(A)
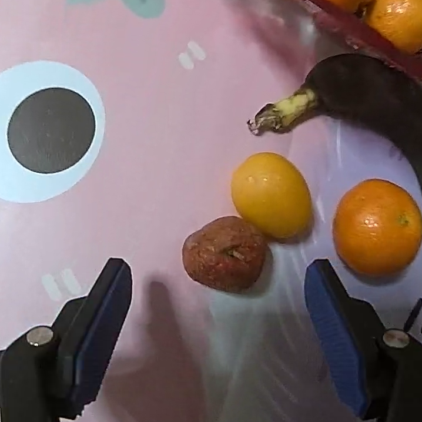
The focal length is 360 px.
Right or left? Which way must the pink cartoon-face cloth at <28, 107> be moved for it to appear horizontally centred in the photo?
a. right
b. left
a
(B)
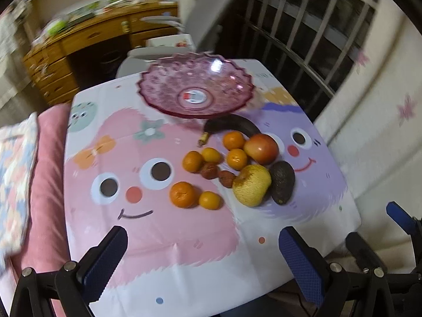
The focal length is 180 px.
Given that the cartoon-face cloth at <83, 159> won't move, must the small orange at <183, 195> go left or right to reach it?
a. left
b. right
a
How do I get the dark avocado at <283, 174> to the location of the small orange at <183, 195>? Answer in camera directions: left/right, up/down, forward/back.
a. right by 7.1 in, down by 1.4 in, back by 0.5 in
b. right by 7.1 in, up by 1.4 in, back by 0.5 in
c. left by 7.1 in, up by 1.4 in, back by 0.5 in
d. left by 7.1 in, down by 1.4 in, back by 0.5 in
d
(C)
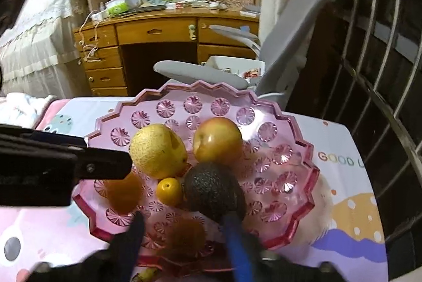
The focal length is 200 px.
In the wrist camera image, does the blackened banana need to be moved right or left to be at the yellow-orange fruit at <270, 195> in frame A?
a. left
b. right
a
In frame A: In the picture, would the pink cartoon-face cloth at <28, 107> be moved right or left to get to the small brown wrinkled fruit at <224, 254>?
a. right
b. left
a
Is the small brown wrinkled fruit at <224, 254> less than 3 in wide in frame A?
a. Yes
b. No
a
